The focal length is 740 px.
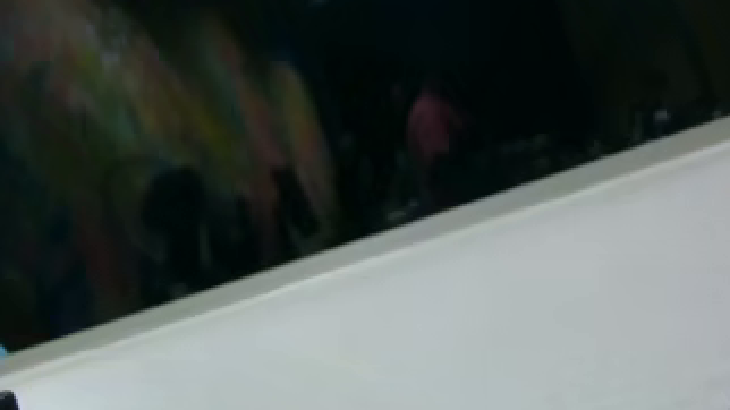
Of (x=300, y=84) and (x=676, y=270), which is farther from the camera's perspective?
(x=300, y=84)

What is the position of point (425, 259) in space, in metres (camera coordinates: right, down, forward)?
(0.058, 0.052, 0.710)

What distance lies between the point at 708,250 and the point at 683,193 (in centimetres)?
5.7

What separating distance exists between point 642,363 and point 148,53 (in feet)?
1.892

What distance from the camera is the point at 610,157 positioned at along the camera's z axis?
27.42 inches

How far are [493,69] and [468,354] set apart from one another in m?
0.277

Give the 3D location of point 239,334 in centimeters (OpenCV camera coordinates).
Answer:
(-12.6, 12.9, 74.6)

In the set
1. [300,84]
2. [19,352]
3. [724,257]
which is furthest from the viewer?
[19,352]

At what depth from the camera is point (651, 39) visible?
26.89 inches

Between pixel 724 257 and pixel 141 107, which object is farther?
pixel 141 107

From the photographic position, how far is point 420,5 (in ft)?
2.332

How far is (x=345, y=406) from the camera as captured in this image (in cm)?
73.8

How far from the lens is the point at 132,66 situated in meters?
0.763

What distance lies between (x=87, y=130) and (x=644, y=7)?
57.6cm

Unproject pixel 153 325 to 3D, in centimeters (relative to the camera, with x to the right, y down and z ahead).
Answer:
(-21.9, 12.4, 76.9)

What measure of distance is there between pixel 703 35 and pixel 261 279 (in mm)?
488

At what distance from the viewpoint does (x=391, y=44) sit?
72.0cm

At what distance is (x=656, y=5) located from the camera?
2.225 ft

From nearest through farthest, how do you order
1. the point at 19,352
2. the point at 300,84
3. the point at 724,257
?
the point at 724,257 < the point at 300,84 < the point at 19,352

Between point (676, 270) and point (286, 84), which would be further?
point (286, 84)

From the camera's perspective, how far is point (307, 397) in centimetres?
74.2

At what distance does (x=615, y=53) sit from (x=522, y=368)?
31.3 centimetres

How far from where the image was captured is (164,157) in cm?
77.2
